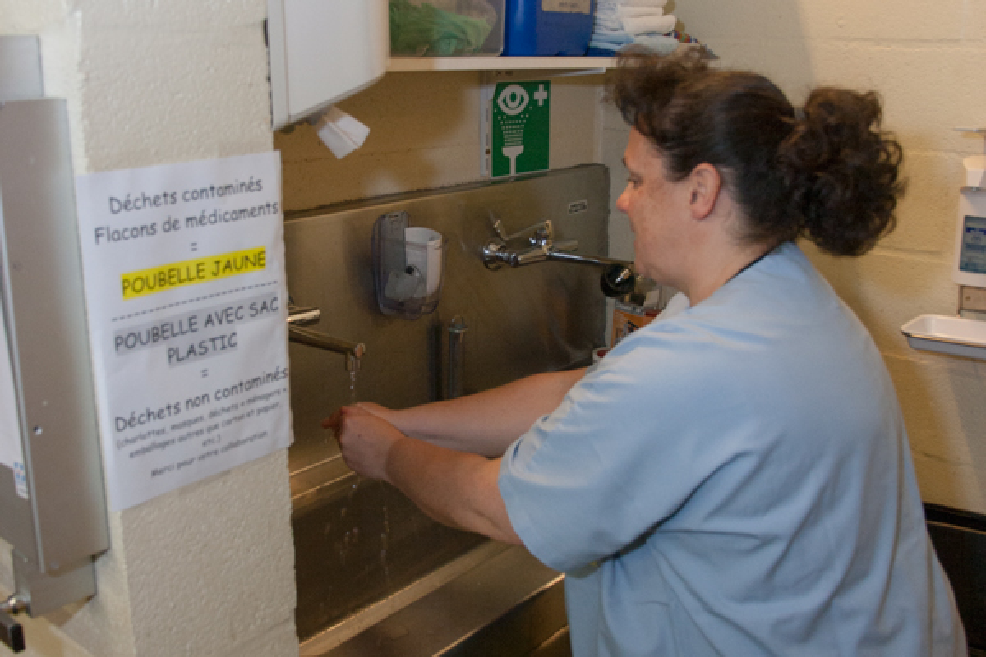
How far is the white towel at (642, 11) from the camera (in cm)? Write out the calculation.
Edge pixels: (616, 11), (663, 11)
True size ≈ 8.6 cm
Apparent size = 663 − 616 = 47 px
Focal length ≈ 870 px
Distance = focal length × true size ÷ apparent size = 870 × 8.6 ÷ 47 = 159.2 cm
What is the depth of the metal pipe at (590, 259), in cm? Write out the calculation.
Edge pixels: (546, 254), (634, 265)
True size ≈ 18.0 cm
Apparent size = √((634 − 546)² + (265 − 254)²) = 89 px
Distance = focal length × true size ÷ apparent size = 870 × 18.0 ÷ 89 = 176.0 cm
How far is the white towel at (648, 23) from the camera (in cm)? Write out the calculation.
Edge pixels: (622, 27), (676, 23)
True size ≈ 10.1 cm
Apparent size = √((676 − 622)² + (27 − 23)²) = 54 px
Distance = focal length × true size ÷ apparent size = 870 × 10.1 ÷ 54 = 162.7 cm
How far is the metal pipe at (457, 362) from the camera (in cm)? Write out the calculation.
Edge pixels: (457, 316), (456, 397)
True size ≈ 15.8 cm
Apparent size = √((457 − 456)² + (397 − 316)²) = 81 px
Distance = focal length × true size ÷ apparent size = 870 × 15.8 ÷ 81 = 169.7 cm
